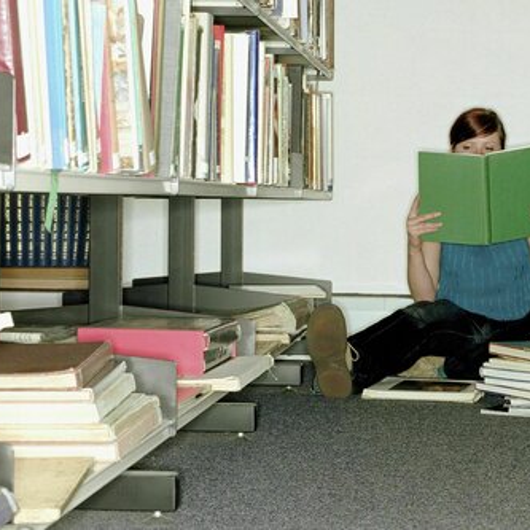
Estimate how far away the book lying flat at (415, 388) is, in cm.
310.2
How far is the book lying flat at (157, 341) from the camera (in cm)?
221.7
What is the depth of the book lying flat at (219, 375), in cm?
231.6
